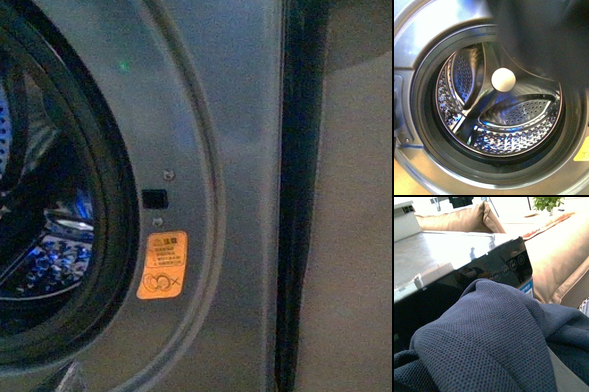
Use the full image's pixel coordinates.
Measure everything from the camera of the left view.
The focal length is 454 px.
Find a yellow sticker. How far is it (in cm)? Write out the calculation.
Pixel: (162, 265)
Edge pixels: (145, 262), (186, 270)
Size in the image = sqrt((186 - 145)^2 + (270 - 262)^2) = 42 px
Physical size ≈ 3.3 cm
Depth = focal length * physical size / size in the image = 454 * 3.3 / 42 = 35.7 cm
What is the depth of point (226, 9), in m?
0.256
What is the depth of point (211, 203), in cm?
32.2
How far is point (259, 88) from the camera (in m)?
0.277
